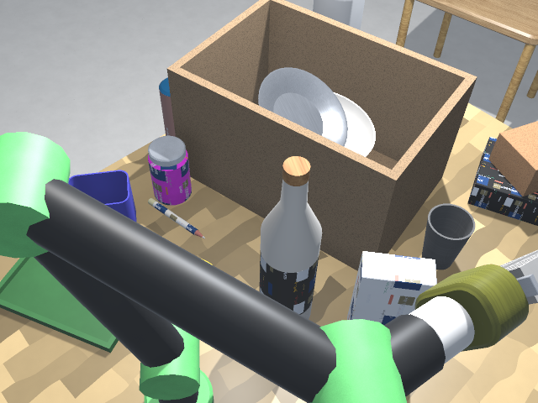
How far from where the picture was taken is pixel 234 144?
92.4cm

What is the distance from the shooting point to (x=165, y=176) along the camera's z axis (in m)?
0.958

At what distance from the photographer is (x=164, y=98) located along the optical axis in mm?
1011

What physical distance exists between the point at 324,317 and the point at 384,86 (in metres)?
0.393

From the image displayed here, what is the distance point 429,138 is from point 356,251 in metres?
0.203

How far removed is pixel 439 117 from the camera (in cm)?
84.5

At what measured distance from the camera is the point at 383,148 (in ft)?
3.588

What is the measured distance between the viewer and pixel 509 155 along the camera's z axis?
981 mm

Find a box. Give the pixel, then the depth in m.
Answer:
(389, 285), 0.746 m

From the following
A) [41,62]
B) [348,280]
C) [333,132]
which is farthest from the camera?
[41,62]

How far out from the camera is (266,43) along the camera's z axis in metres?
1.089

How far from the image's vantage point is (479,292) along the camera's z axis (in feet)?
1.538

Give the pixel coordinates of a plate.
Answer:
(304, 102)

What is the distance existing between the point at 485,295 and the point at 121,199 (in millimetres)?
679

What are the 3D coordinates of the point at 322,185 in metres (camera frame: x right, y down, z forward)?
(0.075, -0.022, 0.860)

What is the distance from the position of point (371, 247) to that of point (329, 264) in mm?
92

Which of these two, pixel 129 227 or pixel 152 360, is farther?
pixel 152 360

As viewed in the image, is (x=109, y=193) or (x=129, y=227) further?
(x=109, y=193)

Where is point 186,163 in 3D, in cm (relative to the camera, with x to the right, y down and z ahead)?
(-13.1, -6.0, 96.4)
